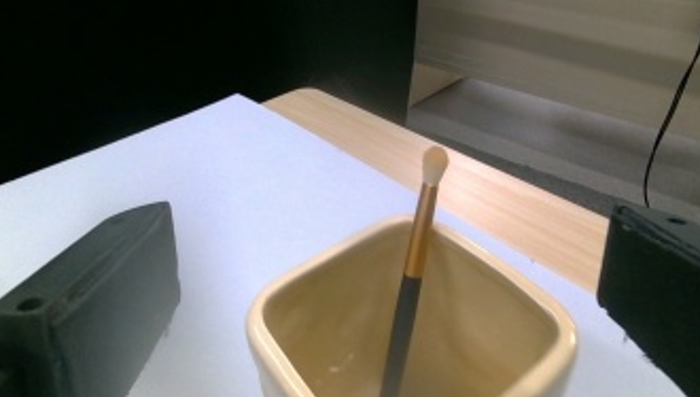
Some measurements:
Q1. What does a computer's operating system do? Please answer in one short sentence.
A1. It manages the computer's hardware and lets other programs run.

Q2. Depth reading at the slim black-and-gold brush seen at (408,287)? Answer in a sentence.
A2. I'd estimate 7 inches.

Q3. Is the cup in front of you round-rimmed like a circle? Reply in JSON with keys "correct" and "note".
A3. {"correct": false, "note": "The cup's rim is squarish with rounded corners, not circular."}

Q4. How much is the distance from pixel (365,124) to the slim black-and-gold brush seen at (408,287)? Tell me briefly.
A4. Straight line: 15 inches.

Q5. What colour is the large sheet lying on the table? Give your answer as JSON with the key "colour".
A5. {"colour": "white"}

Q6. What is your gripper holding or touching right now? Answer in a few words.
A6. Nothing; the jaws are open.

